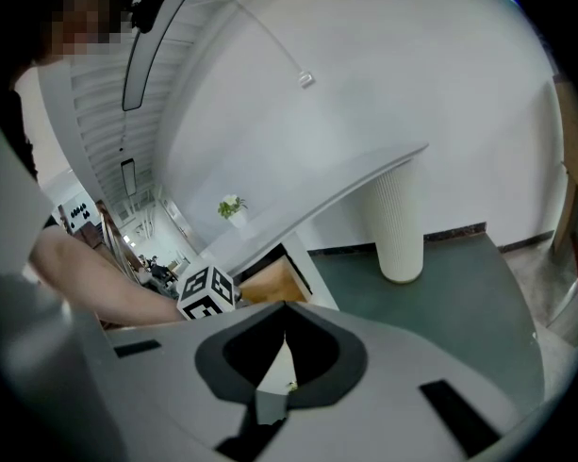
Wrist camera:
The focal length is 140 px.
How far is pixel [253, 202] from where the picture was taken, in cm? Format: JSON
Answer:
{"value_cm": 140.9}
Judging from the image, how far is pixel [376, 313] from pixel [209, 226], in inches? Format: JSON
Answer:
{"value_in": 95.0}
